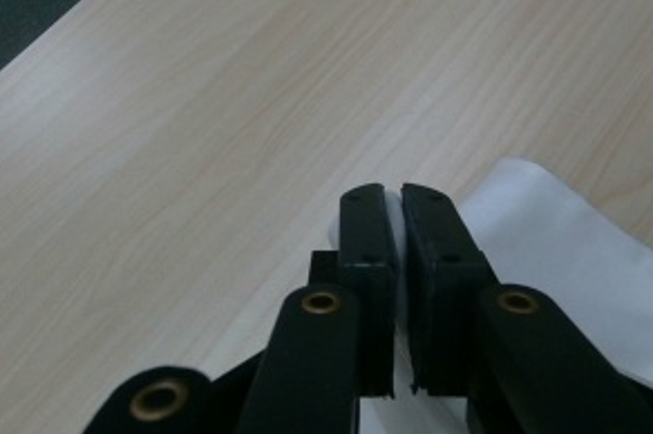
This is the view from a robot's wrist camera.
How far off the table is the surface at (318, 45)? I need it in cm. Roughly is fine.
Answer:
About 0 cm.
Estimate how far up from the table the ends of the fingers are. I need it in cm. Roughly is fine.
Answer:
About 14 cm.
